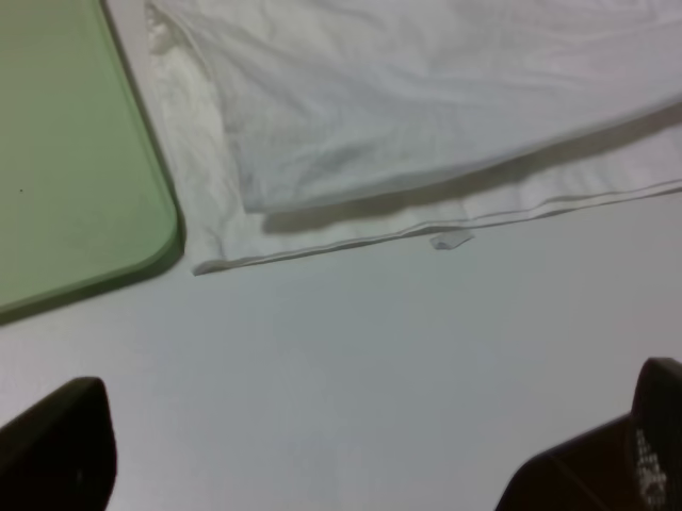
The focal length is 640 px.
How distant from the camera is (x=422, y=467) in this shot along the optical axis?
13.90 inches

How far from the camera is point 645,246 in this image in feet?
1.427

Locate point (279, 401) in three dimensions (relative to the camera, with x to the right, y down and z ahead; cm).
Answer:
(-3.8, 8.0, 36.4)

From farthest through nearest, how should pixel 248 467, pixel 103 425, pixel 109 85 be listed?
pixel 109 85
pixel 248 467
pixel 103 425

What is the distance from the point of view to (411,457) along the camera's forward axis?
1.166 ft

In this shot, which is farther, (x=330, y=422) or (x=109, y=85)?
(x=109, y=85)

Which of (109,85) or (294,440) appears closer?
(294,440)

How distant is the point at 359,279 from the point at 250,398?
0.099m

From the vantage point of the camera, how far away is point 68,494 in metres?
0.106

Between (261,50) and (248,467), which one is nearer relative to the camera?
(248,467)

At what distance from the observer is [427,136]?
43.2 centimetres

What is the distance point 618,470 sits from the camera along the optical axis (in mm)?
363

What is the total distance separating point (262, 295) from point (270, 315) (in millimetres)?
14

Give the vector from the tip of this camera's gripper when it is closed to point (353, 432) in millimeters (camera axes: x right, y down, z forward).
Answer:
(0, 66, 235)

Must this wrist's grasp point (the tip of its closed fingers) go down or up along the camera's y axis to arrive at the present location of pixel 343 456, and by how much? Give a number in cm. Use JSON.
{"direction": "down", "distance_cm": 7.7}

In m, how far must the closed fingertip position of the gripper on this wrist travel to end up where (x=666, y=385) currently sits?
0.053

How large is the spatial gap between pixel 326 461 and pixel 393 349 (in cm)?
7.6

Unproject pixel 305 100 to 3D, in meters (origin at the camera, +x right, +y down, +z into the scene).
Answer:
(-0.026, -0.101, 0.411)

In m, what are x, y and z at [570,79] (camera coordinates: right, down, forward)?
(0.158, -0.127, 0.459)

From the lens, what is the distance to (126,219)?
41.2 centimetres

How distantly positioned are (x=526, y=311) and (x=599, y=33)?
24.6cm

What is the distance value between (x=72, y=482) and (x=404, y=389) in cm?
28.0

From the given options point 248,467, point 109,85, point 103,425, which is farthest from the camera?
point 109,85

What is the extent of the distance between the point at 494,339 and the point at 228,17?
0.325m

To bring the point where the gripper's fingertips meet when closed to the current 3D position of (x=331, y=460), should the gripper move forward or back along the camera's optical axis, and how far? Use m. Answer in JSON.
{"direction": "forward", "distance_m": 0.227}

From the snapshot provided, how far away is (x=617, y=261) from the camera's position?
16.83 inches

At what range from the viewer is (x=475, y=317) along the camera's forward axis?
1.304ft
